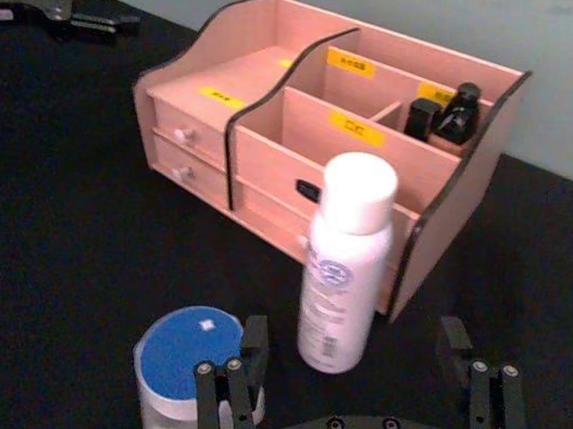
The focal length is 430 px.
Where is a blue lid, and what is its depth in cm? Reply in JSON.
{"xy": [192, 335], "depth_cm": 22.7}
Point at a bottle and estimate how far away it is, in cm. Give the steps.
Position in the image: (350, 241)
Edge pixels: (308, 256), (384, 269)
Size in the image = √((384 - 308)² + (269 - 256)²) = 77 px
Actual size ≈ 4.0 cm
Depth = focal length × actual size / size in the image = 430 × 4.0 / 77 = 22.3 cm
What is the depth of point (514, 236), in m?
0.400
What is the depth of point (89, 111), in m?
0.489
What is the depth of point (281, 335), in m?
0.292
